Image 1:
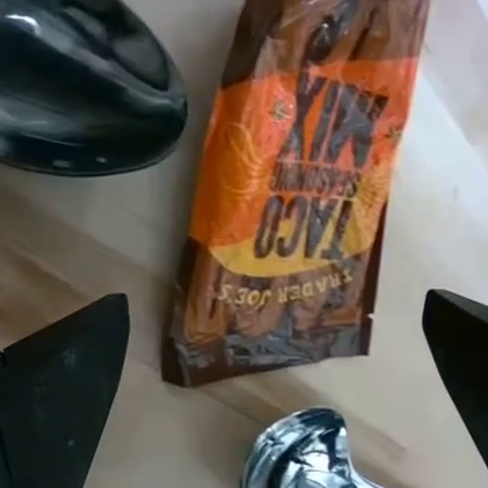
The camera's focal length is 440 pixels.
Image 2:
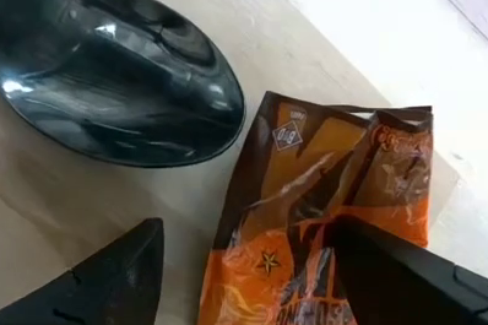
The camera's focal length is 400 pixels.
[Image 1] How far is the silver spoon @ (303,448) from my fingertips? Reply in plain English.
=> The gap from the gripper tips to the silver spoon @ (303,448) is around 2.1 inches.
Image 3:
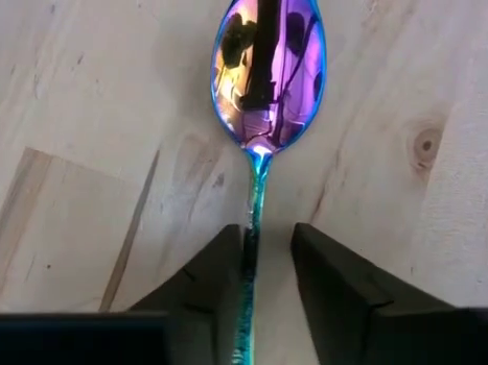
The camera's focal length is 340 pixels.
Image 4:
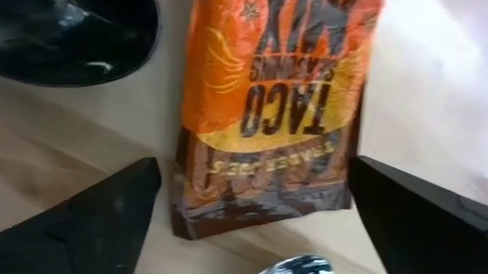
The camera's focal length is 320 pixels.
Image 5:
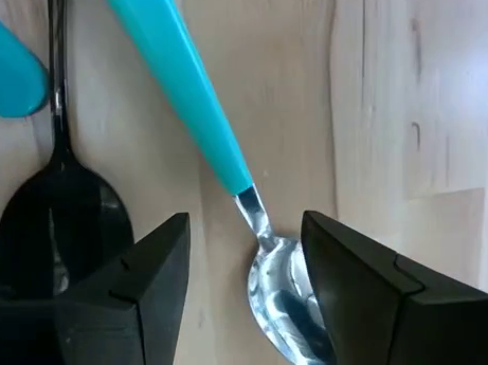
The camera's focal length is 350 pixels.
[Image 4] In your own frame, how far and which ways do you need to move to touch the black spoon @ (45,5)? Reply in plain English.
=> Relative to the jaws and in their own frame, the black spoon @ (45,5) is 2.0 inches left, 2.2 inches up and 0.8 inches back.
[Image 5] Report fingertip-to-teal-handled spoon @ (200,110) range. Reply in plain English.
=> The gap from the gripper tips to the teal-handled spoon @ (200,110) is around 1.7 inches.
